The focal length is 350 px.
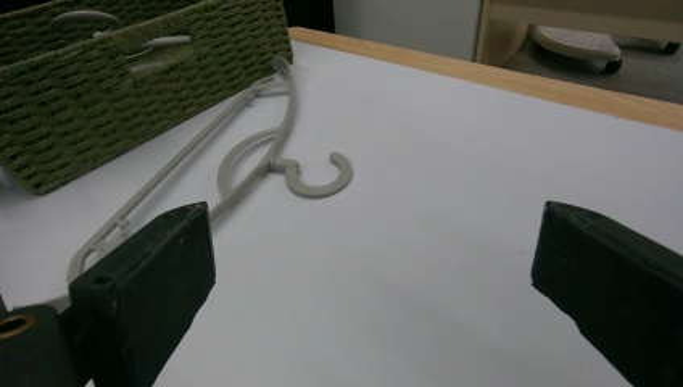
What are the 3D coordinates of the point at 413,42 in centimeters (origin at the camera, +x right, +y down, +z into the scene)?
(32.4, -67.4, 156.5)

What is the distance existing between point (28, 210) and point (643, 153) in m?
0.59

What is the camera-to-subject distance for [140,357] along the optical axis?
6.3 cm

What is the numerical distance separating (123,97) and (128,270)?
0.40 m

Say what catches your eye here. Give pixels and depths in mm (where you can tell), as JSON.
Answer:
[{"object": "basket", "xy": [97, 104], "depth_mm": 367}, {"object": "hanger", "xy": [242, 162]}]

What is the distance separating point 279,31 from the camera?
1.645 feet

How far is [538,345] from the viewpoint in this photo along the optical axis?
20.7cm

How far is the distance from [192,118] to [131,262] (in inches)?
16.90

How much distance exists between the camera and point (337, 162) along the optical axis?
349 mm

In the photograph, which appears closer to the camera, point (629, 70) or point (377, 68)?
point (377, 68)

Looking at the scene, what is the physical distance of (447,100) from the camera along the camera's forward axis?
41.6 cm

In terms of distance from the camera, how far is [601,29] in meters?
1.15

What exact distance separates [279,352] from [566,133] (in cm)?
33.5

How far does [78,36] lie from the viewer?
531 millimetres

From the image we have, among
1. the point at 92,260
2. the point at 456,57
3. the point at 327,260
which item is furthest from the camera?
the point at 456,57

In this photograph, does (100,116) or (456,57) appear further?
(456,57)

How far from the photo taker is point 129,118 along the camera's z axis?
39.5cm

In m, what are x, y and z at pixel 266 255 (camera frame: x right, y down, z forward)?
(-0.059, 0.050, 0.278)
